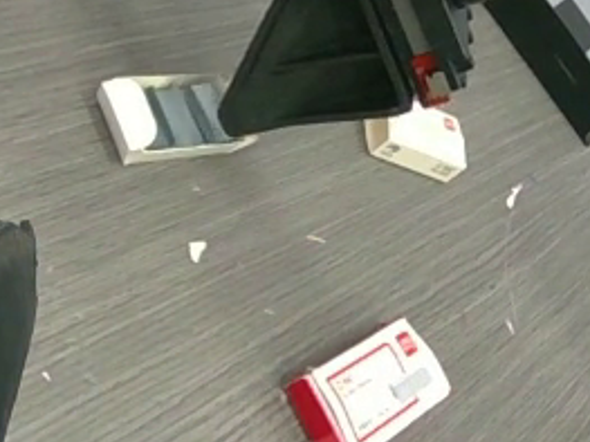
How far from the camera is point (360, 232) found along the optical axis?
0.439 m

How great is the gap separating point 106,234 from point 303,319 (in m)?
0.090

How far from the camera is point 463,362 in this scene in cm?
44.6

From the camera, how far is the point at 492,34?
1.998 feet

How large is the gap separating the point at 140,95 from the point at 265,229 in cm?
7.8

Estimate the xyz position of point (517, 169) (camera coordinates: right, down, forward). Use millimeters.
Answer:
(129, -30, 554)

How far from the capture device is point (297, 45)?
0.342 m

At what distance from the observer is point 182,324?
35.2cm

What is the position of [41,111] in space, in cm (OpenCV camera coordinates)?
(-9.1, -4.0, 35.2)

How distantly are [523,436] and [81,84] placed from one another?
0.252 meters

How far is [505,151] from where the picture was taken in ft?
1.828

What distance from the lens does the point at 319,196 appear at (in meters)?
0.431

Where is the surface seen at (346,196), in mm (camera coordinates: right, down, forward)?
(24, -12, 444)

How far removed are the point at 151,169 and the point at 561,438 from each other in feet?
0.791

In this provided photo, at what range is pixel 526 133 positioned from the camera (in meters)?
0.583

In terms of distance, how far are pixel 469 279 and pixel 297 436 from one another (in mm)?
151

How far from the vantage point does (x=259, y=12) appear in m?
0.461

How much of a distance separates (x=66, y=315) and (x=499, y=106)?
335 millimetres
